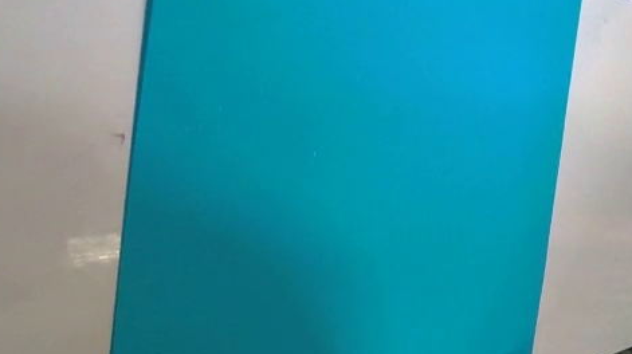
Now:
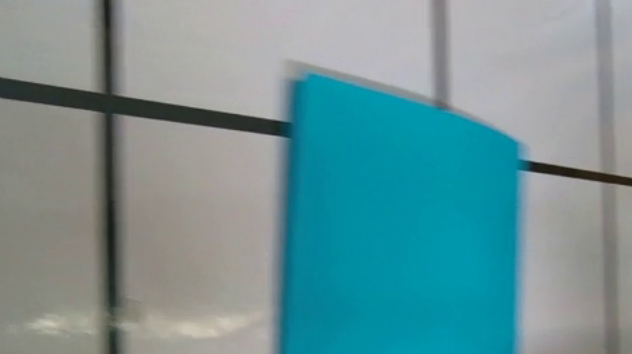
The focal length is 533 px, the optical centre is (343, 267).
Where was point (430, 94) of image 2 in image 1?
out of view
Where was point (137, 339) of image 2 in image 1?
out of view
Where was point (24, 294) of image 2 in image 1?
out of view
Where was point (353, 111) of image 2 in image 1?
out of view
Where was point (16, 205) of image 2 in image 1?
out of view
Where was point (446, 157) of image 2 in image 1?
out of view
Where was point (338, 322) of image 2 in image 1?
[229, 202]
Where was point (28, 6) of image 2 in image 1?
out of view
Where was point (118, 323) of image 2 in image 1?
out of view
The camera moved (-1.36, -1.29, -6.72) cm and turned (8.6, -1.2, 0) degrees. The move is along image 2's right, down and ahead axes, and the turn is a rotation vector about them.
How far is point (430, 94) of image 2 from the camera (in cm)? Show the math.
Same point in image 1: out of view, so can't triangulate
Depth ≈ 16.7 cm
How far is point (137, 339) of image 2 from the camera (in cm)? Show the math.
Same point in image 1: out of view, so can't triangulate
Depth ≈ 11.5 cm
